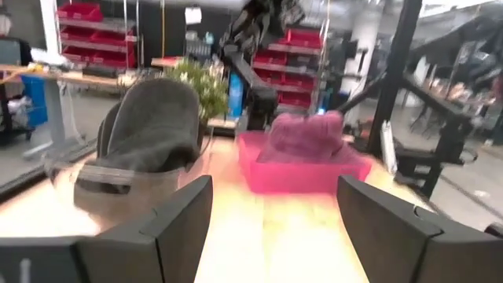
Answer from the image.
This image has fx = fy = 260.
If the hand keeps moving straight where it points, how far until the fingertips are level with the black cap at <153, 118>, in centimetres?
=> 27.0
What's the horizontal offset of the red cap at <299, 134> from the tool tip in this view, in centimetres? Use signs: + is right.
=> 7.8
Tell me whether the black cap at <153, 118> sits left of the fingers. True or false?
=> True.
depth from camera for the red cap at <299, 134>
Use centimetres.
=> 50.4
